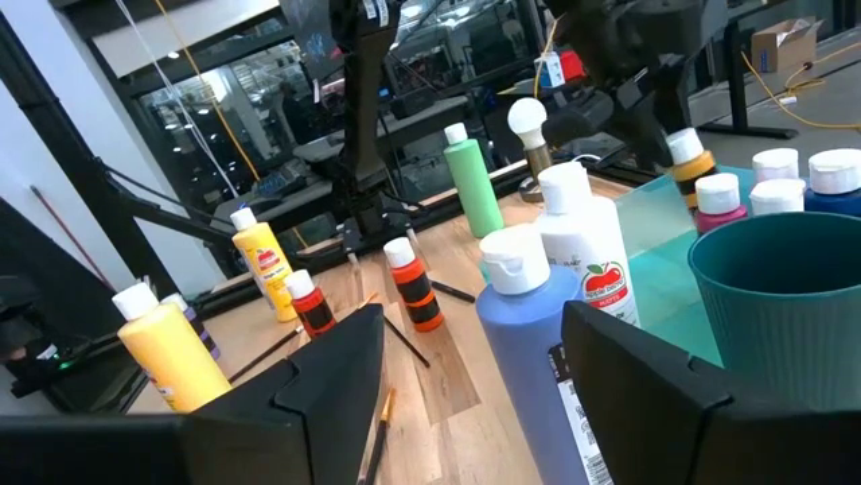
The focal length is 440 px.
Would the gripper have to move left or right to meet the white cap at 513,248? Answer: Right.
Shift the hand to face the yellow bottle at 159,338: how much over and up or down? Answer: Left: 9.8 in, then down: 5.9 in.
Relative to the hand, does the red paint bottle at 310,301 fall on the left or right? Answer: Left.
What's the horizontal offset of the small purple bottle at 528,294 from the tool tip in this view? Answer: Right: 1.1 in.
From the camera, how far is the yellow bottle at 159,338? Answer: Approximately 14.5 in.
